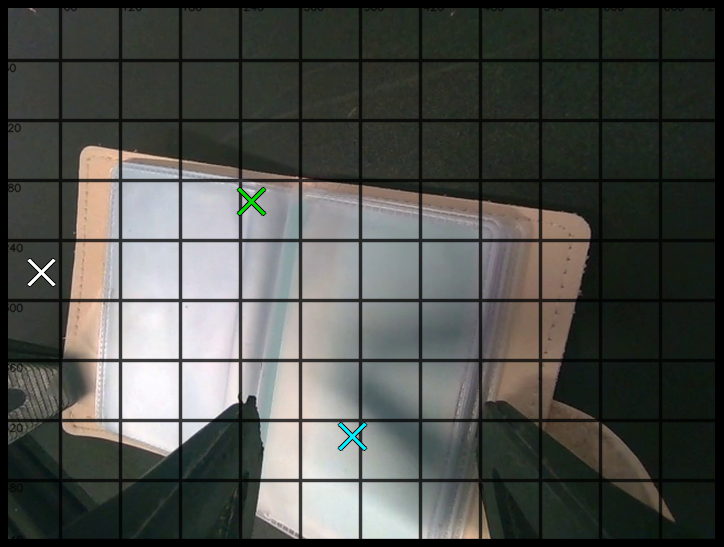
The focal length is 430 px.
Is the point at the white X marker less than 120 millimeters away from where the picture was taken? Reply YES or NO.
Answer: NO
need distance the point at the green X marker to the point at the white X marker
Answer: 161 millimeters
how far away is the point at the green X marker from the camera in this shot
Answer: 124 millimeters
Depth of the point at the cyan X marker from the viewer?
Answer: 113 millimeters
